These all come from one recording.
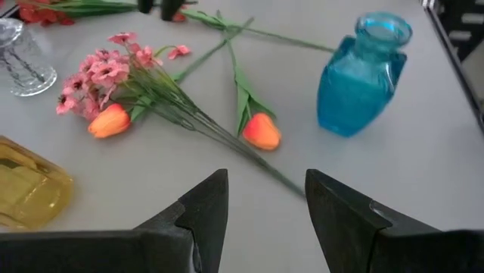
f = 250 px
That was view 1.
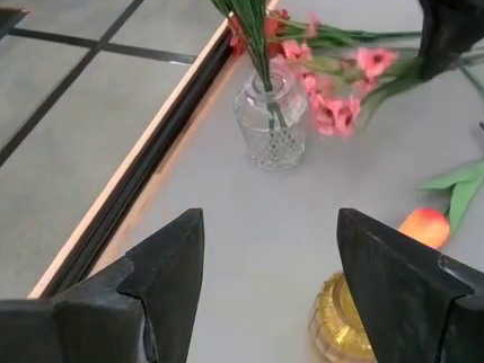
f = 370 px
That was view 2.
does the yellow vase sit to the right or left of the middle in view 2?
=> Right
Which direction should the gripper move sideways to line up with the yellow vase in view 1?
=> Left
